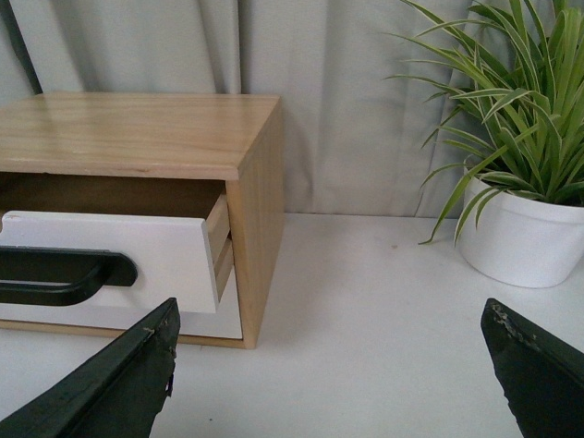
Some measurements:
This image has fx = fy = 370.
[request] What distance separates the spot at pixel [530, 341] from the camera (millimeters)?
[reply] 80 millimeters
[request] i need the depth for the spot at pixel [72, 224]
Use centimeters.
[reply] 24.1 centimeters
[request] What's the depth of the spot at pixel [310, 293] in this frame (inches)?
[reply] 18.3 inches
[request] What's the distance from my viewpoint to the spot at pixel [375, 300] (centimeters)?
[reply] 45.3 centimeters
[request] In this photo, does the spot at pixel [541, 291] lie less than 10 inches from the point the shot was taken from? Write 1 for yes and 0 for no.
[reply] 0
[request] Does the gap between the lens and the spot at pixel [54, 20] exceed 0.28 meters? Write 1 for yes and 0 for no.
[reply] 1
